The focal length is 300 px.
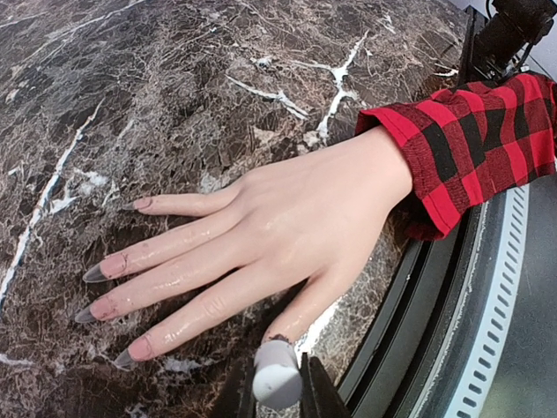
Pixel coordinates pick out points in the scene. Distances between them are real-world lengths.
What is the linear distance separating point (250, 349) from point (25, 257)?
0.149m

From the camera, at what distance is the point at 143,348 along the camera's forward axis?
4.54 inches

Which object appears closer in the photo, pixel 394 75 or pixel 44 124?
pixel 44 124

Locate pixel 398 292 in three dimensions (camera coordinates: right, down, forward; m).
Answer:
(0.079, 0.054, 0.183)

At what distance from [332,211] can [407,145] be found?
0.065 m

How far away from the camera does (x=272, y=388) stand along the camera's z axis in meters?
0.079

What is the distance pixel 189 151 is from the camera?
0.622 feet

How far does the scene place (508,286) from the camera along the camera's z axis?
20.3 cm

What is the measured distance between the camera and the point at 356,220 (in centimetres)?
16.1

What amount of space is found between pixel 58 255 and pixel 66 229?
0.017m

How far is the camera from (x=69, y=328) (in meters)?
0.134

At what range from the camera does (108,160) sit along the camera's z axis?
17.5cm

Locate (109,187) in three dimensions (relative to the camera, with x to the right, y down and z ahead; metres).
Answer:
(-0.106, -0.014, 0.169)

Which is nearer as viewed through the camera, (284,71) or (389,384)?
(389,384)

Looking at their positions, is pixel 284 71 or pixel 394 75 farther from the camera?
pixel 394 75

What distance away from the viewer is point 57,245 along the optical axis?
0.488 ft

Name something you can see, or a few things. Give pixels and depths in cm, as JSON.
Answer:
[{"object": "white cap", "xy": [277, 375], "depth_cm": 7.9}, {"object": "nails", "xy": [111, 264], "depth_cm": 12.3}]

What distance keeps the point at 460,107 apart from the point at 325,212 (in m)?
0.142
